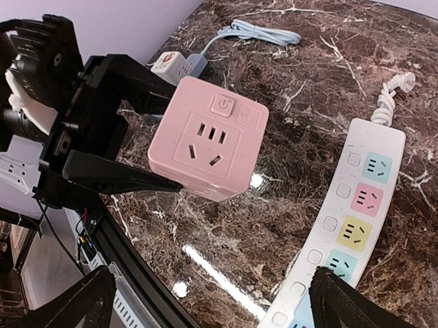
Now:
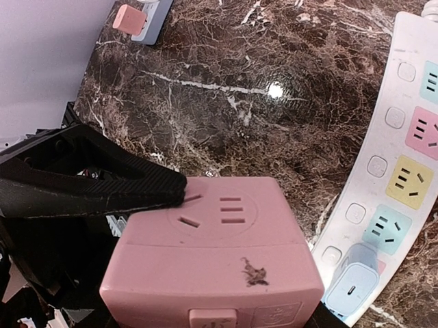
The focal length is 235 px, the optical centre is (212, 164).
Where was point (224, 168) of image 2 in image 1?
[215, 228]
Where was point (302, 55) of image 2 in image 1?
[284, 149]
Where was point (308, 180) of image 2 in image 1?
[280, 238]
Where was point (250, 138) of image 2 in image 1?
[239, 206]
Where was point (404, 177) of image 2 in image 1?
[349, 230]
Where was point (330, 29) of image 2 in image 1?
[305, 130]
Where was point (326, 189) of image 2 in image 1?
[293, 244]
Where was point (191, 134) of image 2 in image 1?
[192, 199]
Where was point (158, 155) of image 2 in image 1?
[160, 213]
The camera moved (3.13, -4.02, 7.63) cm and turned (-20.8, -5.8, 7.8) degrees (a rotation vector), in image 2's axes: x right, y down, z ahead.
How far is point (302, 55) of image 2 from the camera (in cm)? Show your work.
In image 1: (284, 149)
Lens distortion: too large to triangulate
Depth by eye ~ 21.5 cm
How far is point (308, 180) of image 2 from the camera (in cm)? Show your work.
In image 1: (280, 238)
Lens distortion: too large to triangulate
Depth by eye ~ 21.5 cm
